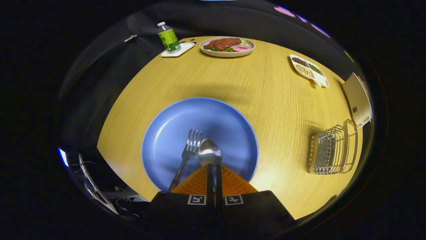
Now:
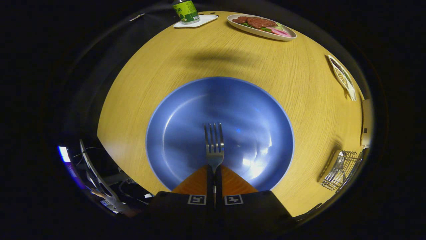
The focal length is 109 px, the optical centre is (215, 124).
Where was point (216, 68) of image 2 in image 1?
[188, 89]
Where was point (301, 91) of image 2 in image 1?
[255, 92]
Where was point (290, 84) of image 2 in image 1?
[244, 89]
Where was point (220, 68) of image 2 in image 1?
[191, 88]
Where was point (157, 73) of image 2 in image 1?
[148, 95]
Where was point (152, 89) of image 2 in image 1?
[145, 107]
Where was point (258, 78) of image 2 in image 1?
[217, 90]
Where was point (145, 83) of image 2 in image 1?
[140, 103]
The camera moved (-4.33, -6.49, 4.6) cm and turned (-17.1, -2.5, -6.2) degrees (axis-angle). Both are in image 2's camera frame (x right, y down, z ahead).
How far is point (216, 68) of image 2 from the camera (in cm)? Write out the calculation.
Match in image 1: (188, 89)
Lens distortion: too large to triangulate
Estimated depth ≈ 16.6 cm
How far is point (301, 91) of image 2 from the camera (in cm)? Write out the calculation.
Match in image 1: (255, 92)
Lens distortion: too large to triangulate
Estimated depth ≈ 14.0 cm
